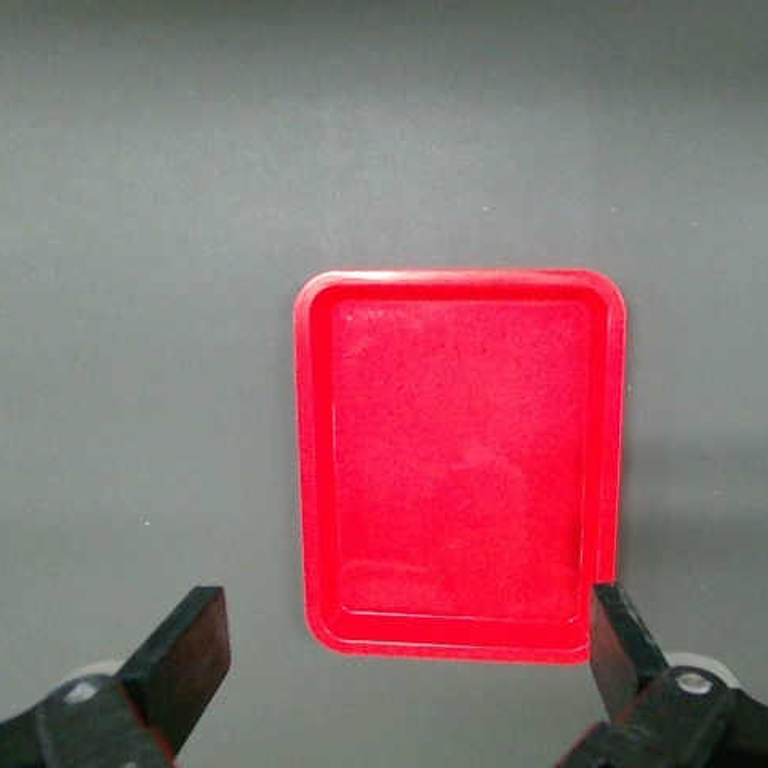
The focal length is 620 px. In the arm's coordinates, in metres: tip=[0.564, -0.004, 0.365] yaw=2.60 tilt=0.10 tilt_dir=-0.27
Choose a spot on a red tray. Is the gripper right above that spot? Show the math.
Red tray: pixel (461, 391)
Going straight down, the gripper lands at: (479, 414)
Error right in the image ≈ -0.014 m
Error up in the image ≈ 0.020 m
Image right, in the arm's axes = (cos(yaw), sin(yaw)) = (cos(2.60), sin(2.60)) = (-0.857, 0.516)
Image up, in the arm's axes = (-sin(yaw), cos(yaw)) = (-0.516, -0.857)
Move = error right · image right + error up · image up = -0.014 · (-0.857, 0.516) + 0.020 · (-0.516, -0.857) = (0.002, -0.024) m
New position = tip + move = (0.564, -0.004) + (0.002, -0.024) = (0.566, -0.028) m
Distance to move = √(0.002² + (-0.024)²) = 0.024 m
Lined up (within 0.02 m)? 0.024 ≥ 0.02, so no
